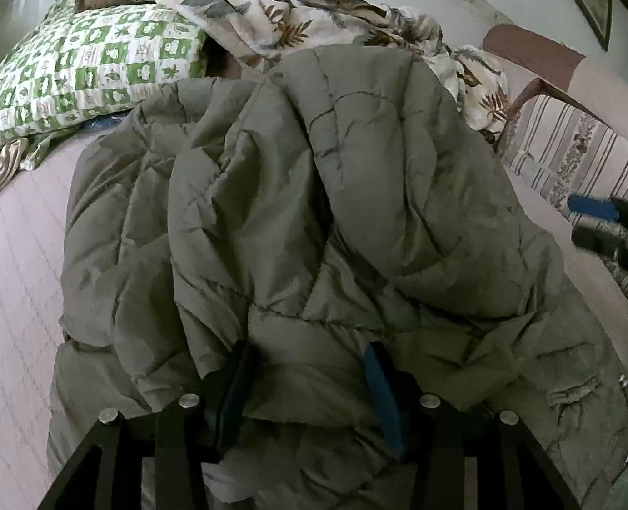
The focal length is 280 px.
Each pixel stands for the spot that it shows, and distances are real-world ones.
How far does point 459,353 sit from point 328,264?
7.5 centimetres

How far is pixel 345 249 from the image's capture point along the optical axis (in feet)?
0.391

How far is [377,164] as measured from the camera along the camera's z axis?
0.099 metres

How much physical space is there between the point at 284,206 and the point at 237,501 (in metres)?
0.132

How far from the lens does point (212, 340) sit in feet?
0.344

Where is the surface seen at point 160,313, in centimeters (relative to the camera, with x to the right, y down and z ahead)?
(-6.9, 2.5, 11.1)

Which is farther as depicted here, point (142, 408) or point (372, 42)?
point (372, 42)

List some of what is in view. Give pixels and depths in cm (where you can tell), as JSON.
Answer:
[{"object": "olive quilted puffer coat", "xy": [308, 218], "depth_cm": 11.3}, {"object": "pink bed", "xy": [4, 282]}, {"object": "leaf-print blanket", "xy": [317, 24]}, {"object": "green checked pillow", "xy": [80, 64]}]

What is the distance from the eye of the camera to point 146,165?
0.554ft

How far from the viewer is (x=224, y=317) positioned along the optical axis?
0.107 meters

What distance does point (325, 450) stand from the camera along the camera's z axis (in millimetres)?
105

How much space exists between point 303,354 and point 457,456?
7.0cm

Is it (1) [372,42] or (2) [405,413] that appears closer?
(2) [405,413]

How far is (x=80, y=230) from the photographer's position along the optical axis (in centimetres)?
13.1

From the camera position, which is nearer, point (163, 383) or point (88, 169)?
point (163, 383)

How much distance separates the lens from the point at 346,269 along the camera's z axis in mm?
115

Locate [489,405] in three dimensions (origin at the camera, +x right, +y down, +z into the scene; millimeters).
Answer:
(92, 76, 108)

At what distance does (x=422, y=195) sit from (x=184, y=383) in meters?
0.125
